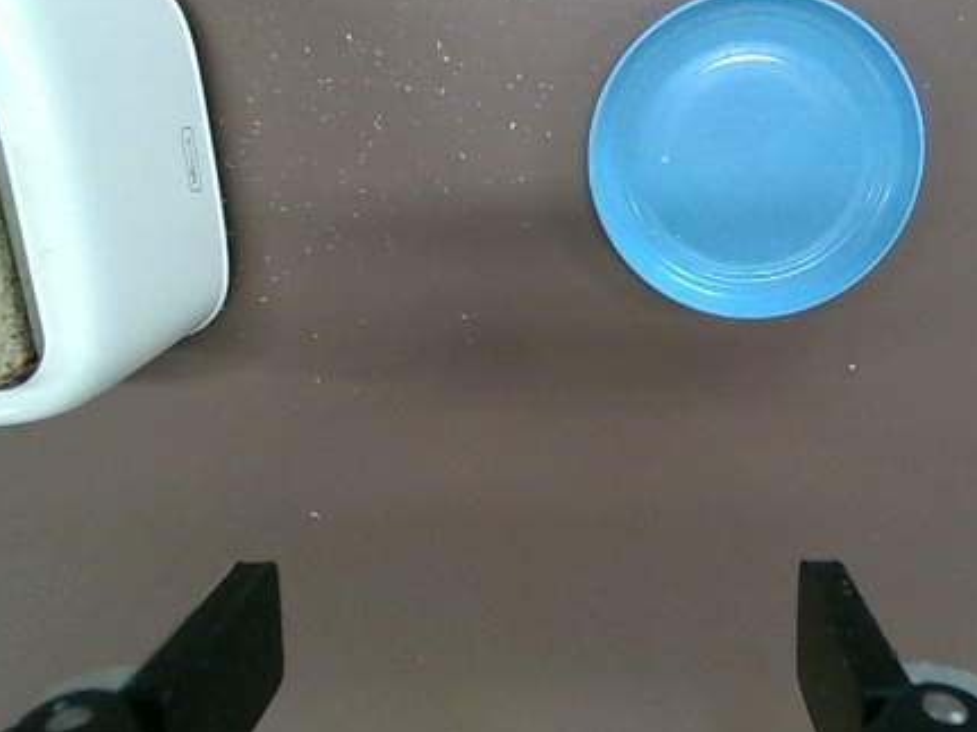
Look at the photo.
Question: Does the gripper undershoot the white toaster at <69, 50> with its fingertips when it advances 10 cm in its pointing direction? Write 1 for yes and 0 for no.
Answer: 1

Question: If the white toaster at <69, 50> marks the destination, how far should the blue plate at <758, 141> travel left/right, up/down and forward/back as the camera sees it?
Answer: 33.9 cm left / 2.6 cm up / 13.5 cm back

